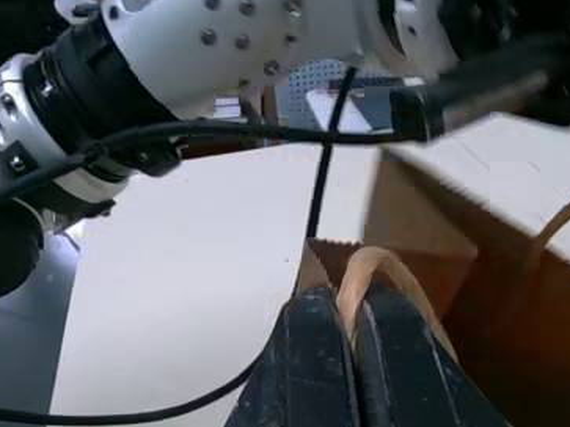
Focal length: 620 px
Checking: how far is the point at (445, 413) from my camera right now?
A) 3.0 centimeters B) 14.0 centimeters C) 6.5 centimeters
C
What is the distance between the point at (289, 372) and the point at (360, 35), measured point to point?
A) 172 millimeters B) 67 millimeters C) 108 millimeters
A
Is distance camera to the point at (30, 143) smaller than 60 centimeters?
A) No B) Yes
B
